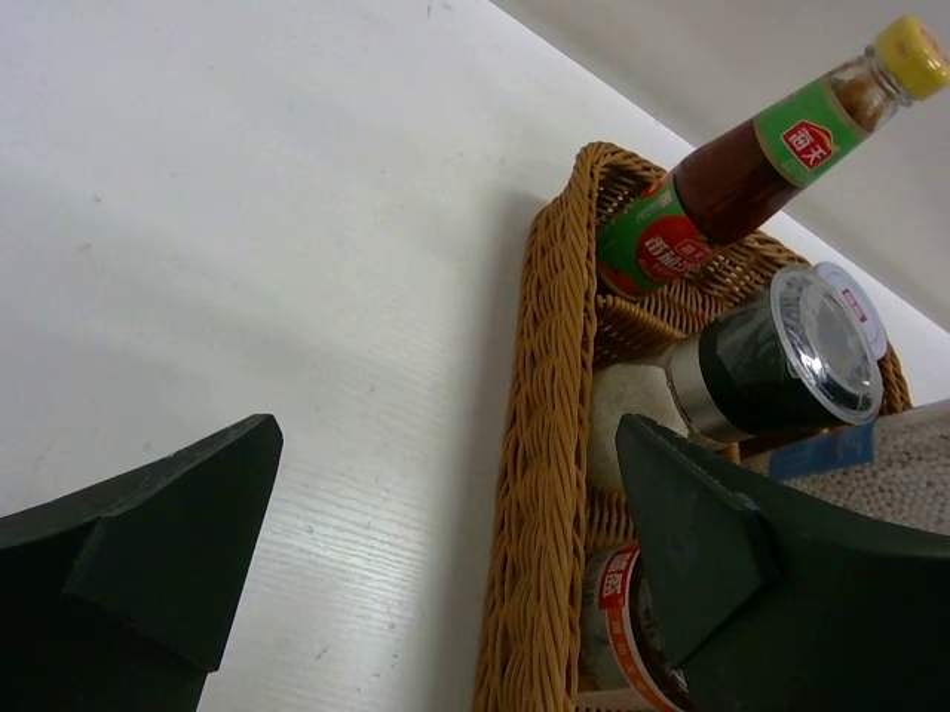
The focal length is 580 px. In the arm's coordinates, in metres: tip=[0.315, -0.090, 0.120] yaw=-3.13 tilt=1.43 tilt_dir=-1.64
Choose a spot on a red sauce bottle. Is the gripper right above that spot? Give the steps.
Red sauce bottle: at (736, 178)
Going straight down, the gripper lands at: (315, 523)
Gap right in the image ~ 0.145 m
Gap up in the image ~ 0.154 m
Image right, in the arm's axes = (cos(yaw), sin(yaw)) = (cos(-3.13), sin(-3.13)) = (-1.000, -0.012)
Image up, in the arm's axes = (-sin(yaw), cos(yaw)) = (0.012, -1.000)
Move = gap right * image right + gap up * image up = 0.145 * (-1.000, -0.012) + 0.154 * (0.012, -1.000) = (-0.143, -0.156) m
New position = tip + move = (0.315, -0.090) + (-0.143, -0.156) = (0.172, -0.246) m
Length of the move = sqrt((-0.143)**2 + (-0.156)**2) = 0.212 m
Lined up (within 0.02 m)? 0.212 >= 0.02, so no
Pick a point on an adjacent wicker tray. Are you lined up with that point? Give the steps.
Adjacent wicker tray: at (575, 330)
Going straight down, the gripper lands at: (315, 523)
Gap right in the image ~ 0.087 m
Gap up in the image ~ 0.084 m
Image right, in the arm's axes = (cos(yaw), sin(yaw)) = (cos(-3.13), sin(-3.13)) = (-1.000, -0.012)
Image up, in the arm's axes = (-sin(yaw), cos(yaw)) = (0.012, -1.000)
Move = gap right * image right + gap up * image up = 0.087 * (-1.000, -0.012) + 0.084 * (0.012, -1.000) = (-0.086, -0.085) m
New position = tip + move = (0.315, -0.090) + (-0.086, -0.085) = (0.229, -0.175) m
Length of the move = sqrt((-0.086)**2 + (-0.085)**2) = 0.121 m
Lined up (within 0.02 m)? 0.121 >= 0.02, so no
